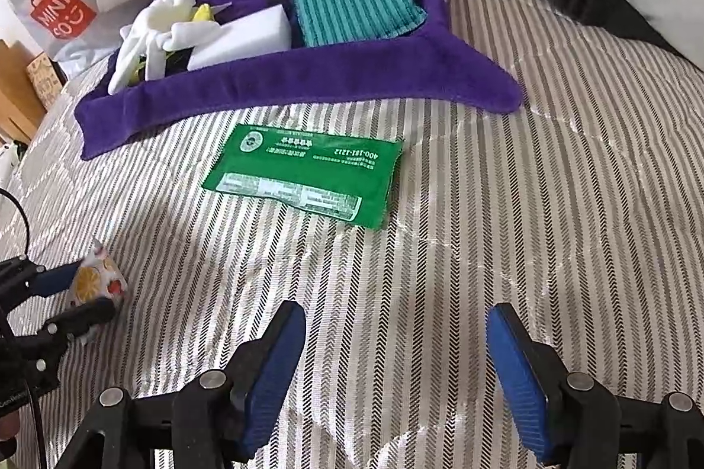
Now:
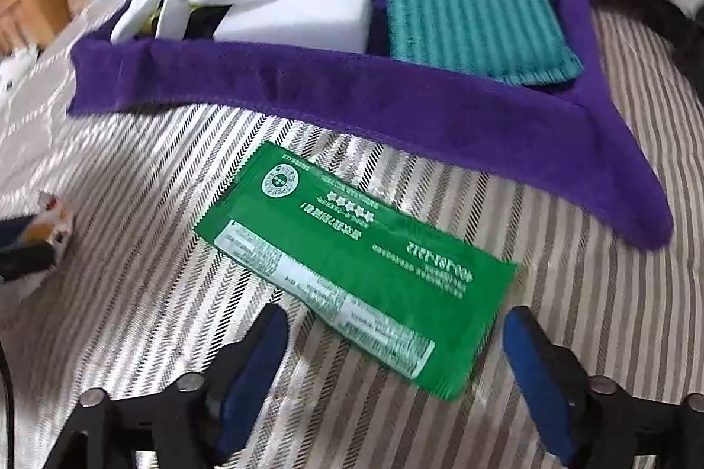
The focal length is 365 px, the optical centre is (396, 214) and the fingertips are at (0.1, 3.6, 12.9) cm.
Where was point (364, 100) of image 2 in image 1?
[292, 79]
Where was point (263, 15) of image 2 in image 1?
[217, 47]
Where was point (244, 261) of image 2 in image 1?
[238, 192]
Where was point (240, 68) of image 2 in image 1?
[210, 82]
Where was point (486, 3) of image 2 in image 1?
out of view
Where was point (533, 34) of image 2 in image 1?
[391, 5]
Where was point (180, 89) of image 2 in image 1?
[171, 111]
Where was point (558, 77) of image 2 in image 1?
[412, 26]
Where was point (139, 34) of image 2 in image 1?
[130, 83]
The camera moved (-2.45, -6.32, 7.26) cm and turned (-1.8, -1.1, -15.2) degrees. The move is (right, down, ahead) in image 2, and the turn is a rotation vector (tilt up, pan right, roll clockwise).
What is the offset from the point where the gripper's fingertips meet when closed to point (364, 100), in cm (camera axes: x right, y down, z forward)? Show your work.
Same point in image 1: (292, 79)
Lens distortion: too large to triangulate
Depth by eye: about 14.8 cm
Right of the camera: about -1.3 cm
Down from the camera: about -4.8 cm
Offset = (right, down, depth) - fingertips = (-1.3, -4.8, 14.8) - (0.1, 3.6, 12.9) = (-1.4, -8.4, 1.9) cm
Would closing now pinch that exact spot? no
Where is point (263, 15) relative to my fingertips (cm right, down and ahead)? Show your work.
Same point in image 1: (217, 47)
Lens distortion: too large to triangulate
Depth by eye: about 16.2 cm
Right of the camera: about -7.0 cm
Down from the camera: about -10.5 cm
Offset = (right, down, depth) - fingertips = (-7.0, -10.5, 16.2) - (0.1, 3.6, 12.9) = (-7.1, -14.1, 3.3) cm
Would closing now pinch that exact spot? no
